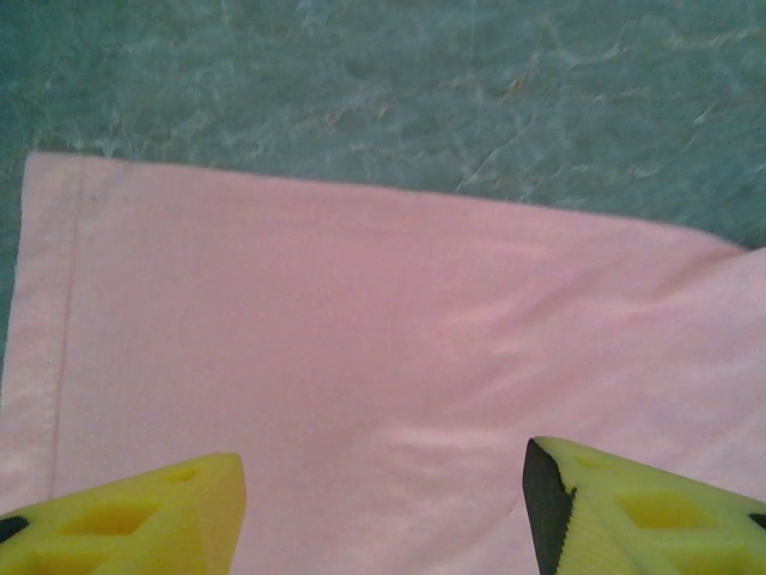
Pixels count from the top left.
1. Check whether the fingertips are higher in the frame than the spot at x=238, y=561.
yes
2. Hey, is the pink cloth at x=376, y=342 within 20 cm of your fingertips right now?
yes
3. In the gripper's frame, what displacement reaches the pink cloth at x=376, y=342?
left by 0.3 cm / down by 4.1 cm / forward by 11.0 cm
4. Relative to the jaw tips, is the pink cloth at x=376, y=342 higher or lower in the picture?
higher
